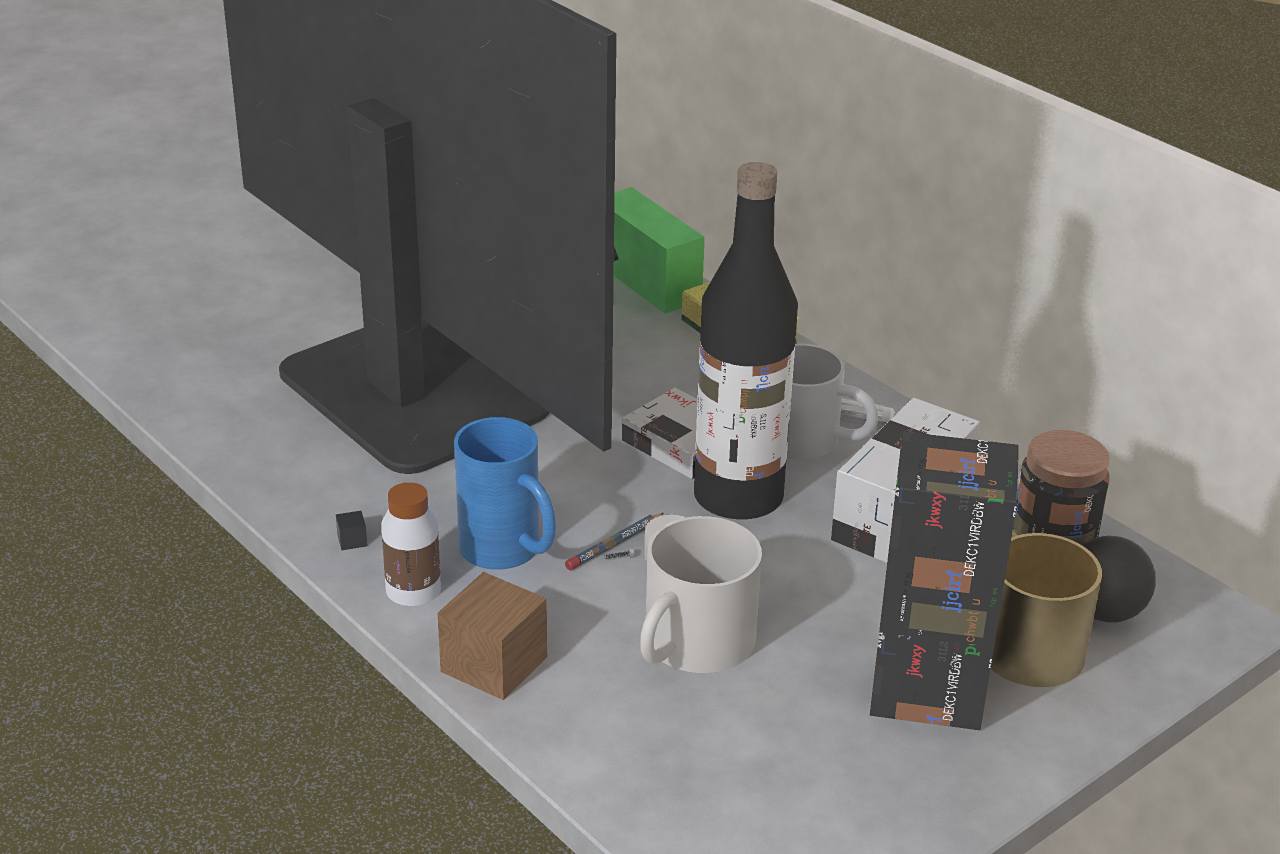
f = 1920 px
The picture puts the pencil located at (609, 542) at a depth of 1.55 m.
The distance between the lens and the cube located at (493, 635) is 1.38 m.
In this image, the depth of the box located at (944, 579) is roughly 1.32 m.
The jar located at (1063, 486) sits 1.48 m from the camera.
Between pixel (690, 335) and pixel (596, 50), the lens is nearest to pixel (596, 50).
